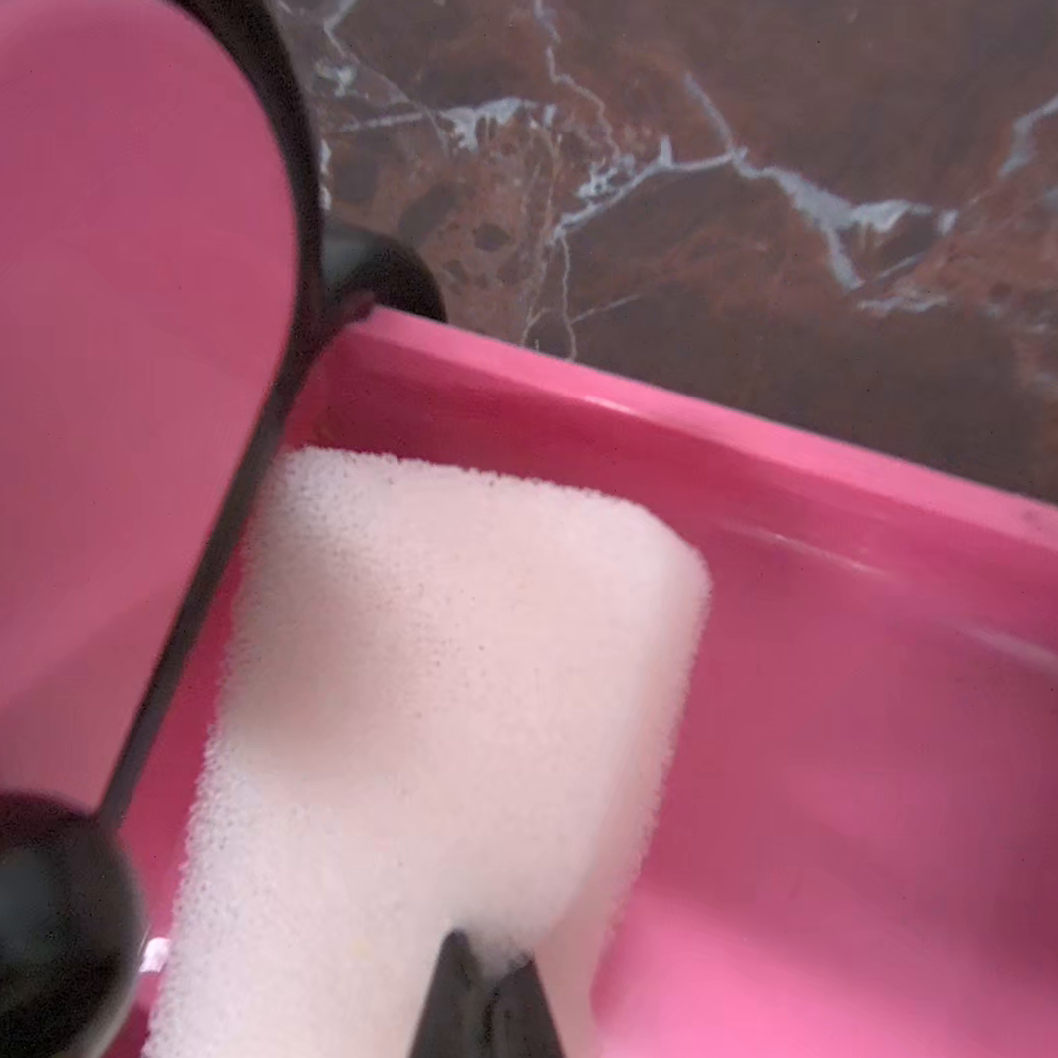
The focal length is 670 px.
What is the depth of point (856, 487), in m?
0.099
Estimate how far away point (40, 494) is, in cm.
7.0
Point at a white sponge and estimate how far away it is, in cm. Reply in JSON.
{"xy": [471, 616], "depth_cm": 9.5}
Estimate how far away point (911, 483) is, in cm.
9.8
